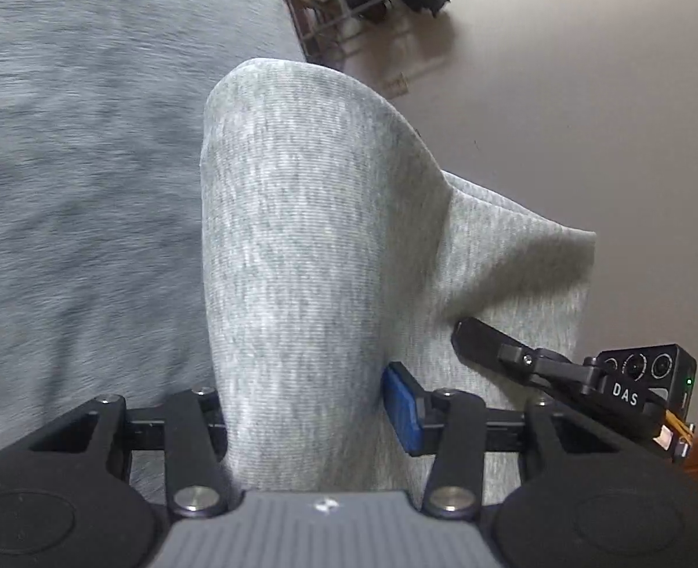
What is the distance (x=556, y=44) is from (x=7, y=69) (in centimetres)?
158.9

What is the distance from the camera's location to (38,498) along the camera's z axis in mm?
50

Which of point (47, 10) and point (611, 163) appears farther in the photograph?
point (611, 163)

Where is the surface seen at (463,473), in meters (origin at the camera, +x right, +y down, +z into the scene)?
(0.021, 0.034, 0.071)

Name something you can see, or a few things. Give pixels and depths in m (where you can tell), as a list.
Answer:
- grey blanket [31, 135]: 0.259 m
- grey garment [310, 245]
- bare floor [611, 76]: 1.183 m

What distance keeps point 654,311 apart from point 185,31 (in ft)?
5.479

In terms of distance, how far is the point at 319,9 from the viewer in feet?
4.533

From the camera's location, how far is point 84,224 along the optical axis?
0.981ft

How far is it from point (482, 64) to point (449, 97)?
0.188 metres

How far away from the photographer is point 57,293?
27.5 centimetres

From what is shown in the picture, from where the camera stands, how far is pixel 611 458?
0.065m

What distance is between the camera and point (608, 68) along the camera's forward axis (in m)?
1.177

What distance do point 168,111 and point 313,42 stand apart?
1468 mm

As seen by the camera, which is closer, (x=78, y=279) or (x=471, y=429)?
(x=471, y=429)

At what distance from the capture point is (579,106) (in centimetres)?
129.3

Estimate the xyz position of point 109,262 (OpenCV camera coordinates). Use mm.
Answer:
(-198, -17, 318)

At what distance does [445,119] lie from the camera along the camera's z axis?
1561 mm

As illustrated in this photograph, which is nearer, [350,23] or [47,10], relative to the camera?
[47,10]
